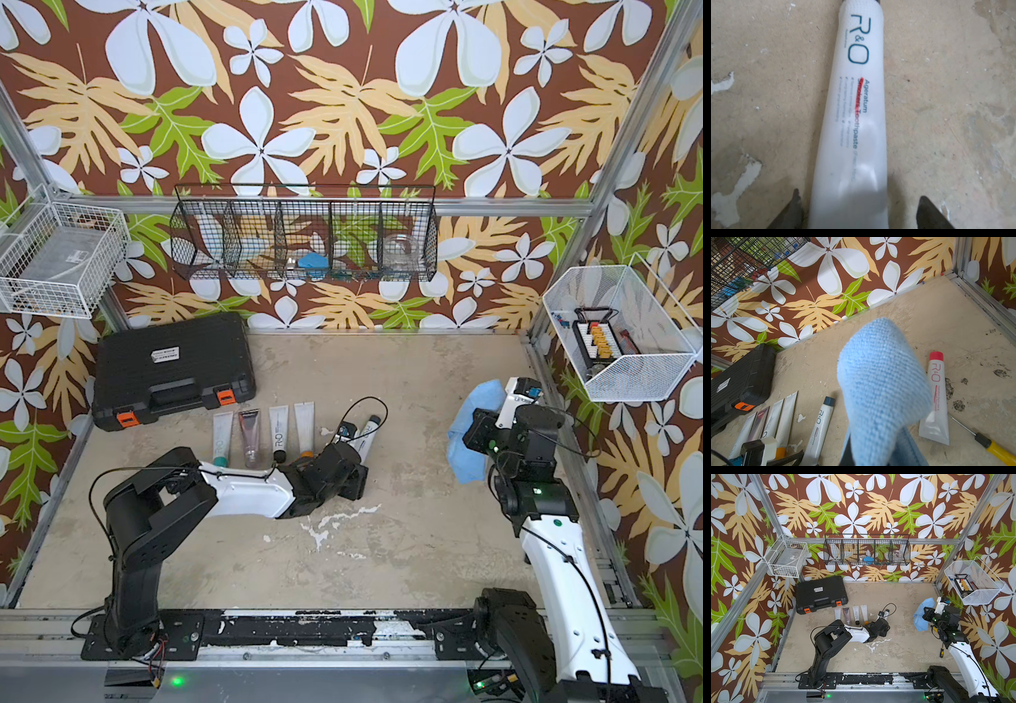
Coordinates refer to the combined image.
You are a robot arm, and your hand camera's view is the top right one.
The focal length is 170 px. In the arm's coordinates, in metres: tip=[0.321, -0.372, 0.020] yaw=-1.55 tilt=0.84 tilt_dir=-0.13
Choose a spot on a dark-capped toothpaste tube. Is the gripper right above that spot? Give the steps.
Dark-capped toothpaste tube: at (858, 117)
Going straight down, the gripper lands at: (862, 207)
Offset right in the picture ≈ -0.005 m
Offset up in the picture ≈ 0.044 m
Picture right, in the arm's axes = (cos(yaw), sin(yaw)) = (cos(-1.55), sin(-1.55)) = (0.021, -1.000)
Picture up, in the arm's axes = (-sin(yaw), cos(yaw)) = (1.000, 0.021)
Move = offset right × picture right + offset up × picture up = -0.005 × (0.021, -1.000) + 0.044 × (1.000, 0.021) = (0.044, 0.006) m
Target = tip + move = (0.321, -0.372) + (0.044, 0.006) = (0.365, -0.366) m
Distance to move = √(0.044² + 0.006²) = 0.044 m
Lined up (within 0.02 m)? 0.044 ≥ 0.02, so no
